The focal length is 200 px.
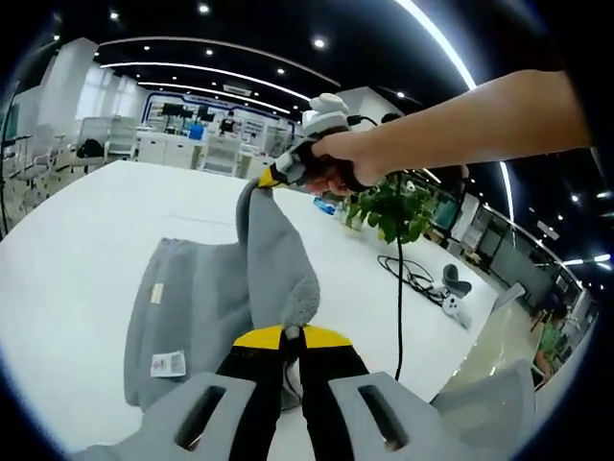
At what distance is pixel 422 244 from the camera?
1283 millimetres

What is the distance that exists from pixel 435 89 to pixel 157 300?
12.521 ft

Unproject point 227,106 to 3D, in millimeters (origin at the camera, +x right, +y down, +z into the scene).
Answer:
(-2235, -3895, 4979)

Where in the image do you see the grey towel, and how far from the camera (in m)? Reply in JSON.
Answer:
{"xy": [206, 317], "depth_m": 0.251}

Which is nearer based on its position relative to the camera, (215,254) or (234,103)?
(215,254)

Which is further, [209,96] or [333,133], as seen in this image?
[209,96]

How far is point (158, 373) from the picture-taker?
0.14 metres

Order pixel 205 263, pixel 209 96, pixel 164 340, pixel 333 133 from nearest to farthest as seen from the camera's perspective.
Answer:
1. pixel 164 340
2. pixel 333 133
3. pixel 205 263
4. pixel 209 96

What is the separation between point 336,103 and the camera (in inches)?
10.12

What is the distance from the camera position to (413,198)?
681mm

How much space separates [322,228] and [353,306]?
43.9cm

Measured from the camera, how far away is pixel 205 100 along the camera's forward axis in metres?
4.68

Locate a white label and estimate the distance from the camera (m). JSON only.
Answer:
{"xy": [168, 364], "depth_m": 0.154}

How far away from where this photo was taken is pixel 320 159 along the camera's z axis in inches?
11.30

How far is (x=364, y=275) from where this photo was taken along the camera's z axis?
1.802 ft

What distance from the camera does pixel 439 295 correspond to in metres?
0.57

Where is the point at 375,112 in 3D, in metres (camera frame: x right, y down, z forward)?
(1.317, -2.178, 2.993)

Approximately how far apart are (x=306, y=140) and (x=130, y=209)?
1.574 feet

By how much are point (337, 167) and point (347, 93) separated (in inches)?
164.58

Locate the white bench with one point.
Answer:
(86, 250)
